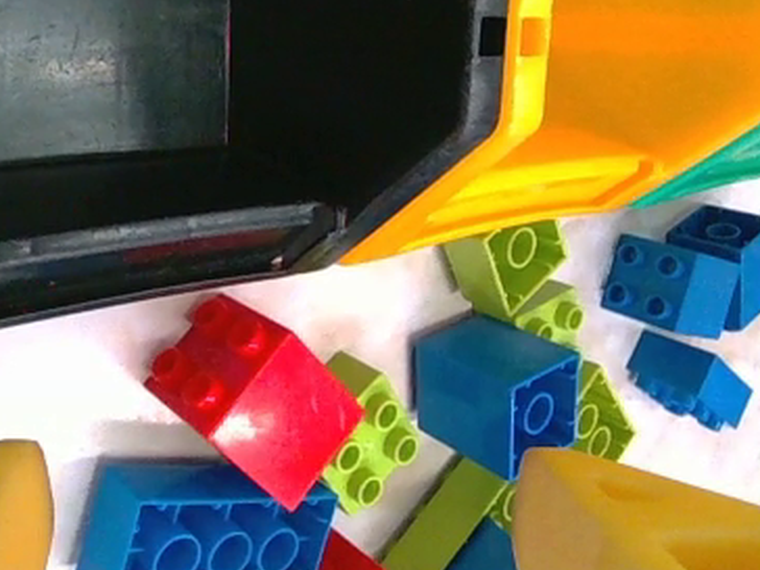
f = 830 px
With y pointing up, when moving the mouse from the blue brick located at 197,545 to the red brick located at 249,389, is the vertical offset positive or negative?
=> positive
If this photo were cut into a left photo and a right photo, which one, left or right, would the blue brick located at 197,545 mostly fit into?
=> left
